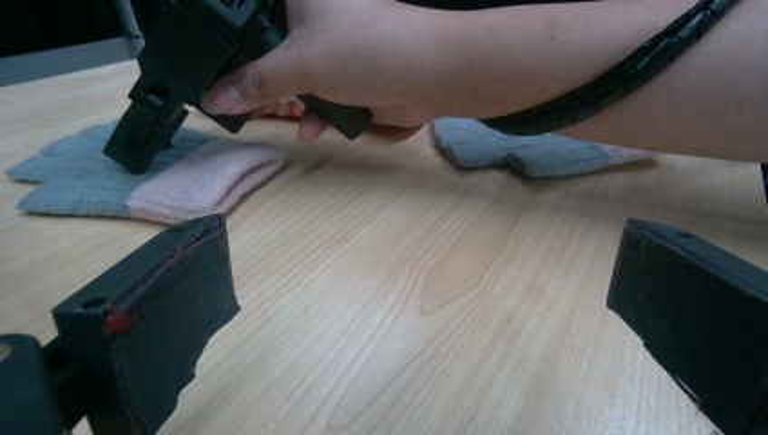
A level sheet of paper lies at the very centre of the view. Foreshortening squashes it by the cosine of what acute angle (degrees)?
54
